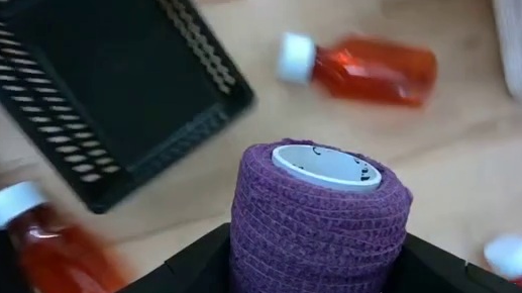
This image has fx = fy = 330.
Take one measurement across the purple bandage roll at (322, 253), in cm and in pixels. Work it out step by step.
True span ≈ 4.3 cm
Edges: (230, 238), (392, 266)
Span in pixels = √((392 − 230)² + (266 − 238)²) = 164 px
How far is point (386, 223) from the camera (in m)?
0.078
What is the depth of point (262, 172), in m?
0.080
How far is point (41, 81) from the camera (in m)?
0.203
